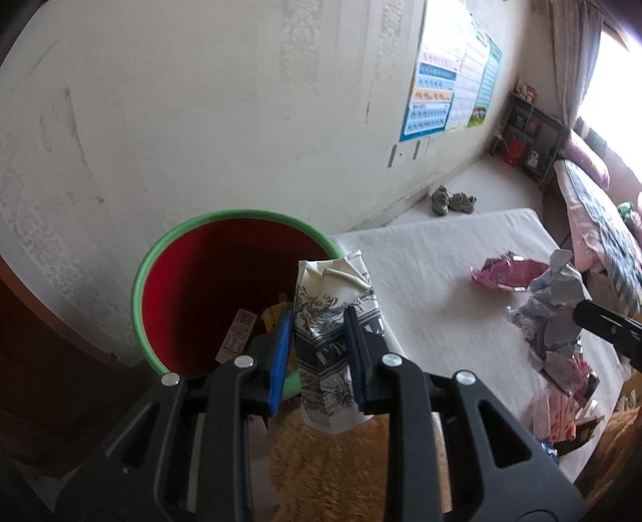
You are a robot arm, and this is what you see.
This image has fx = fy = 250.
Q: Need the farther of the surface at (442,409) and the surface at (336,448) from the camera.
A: surface at (336,448)
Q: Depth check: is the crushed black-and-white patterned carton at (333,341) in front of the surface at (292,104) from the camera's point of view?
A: yep
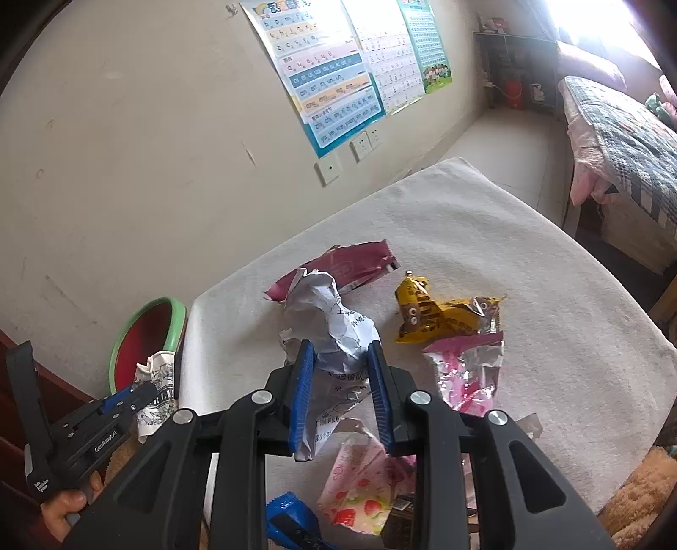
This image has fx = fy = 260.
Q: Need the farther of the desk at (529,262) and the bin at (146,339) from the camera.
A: bin
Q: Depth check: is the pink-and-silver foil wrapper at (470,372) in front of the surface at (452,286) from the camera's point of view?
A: yep
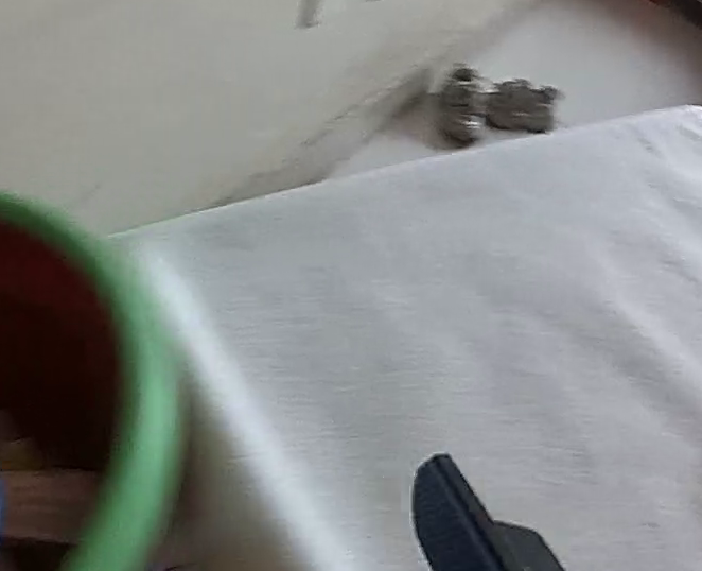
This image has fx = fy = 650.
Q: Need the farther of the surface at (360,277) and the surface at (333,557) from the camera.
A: surface at (360,277)
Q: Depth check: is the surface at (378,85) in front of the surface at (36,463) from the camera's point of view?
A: nope
